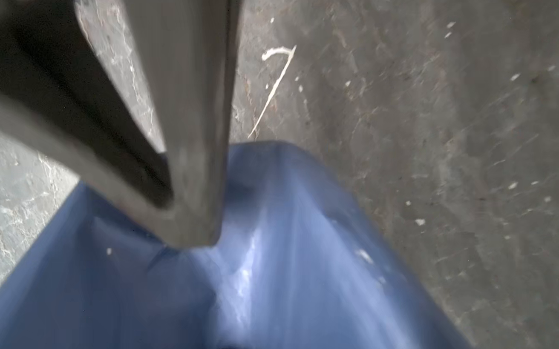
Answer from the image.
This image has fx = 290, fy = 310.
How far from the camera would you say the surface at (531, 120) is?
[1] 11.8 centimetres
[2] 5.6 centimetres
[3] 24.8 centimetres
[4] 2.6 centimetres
3
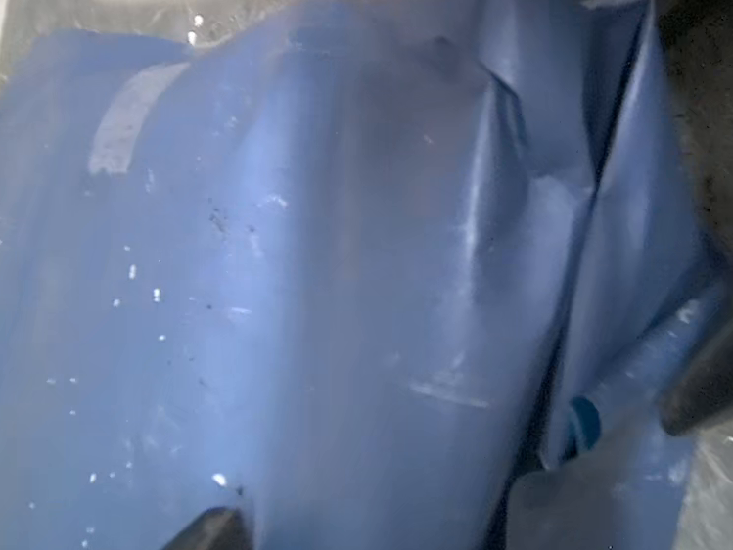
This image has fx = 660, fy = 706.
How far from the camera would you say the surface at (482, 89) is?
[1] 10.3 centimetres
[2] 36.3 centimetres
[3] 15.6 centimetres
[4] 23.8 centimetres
1
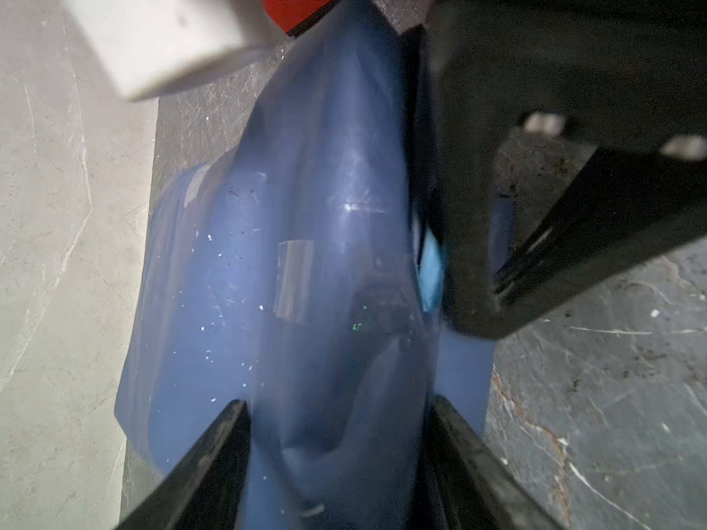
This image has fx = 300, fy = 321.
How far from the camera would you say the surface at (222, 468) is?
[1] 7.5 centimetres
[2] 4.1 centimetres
1
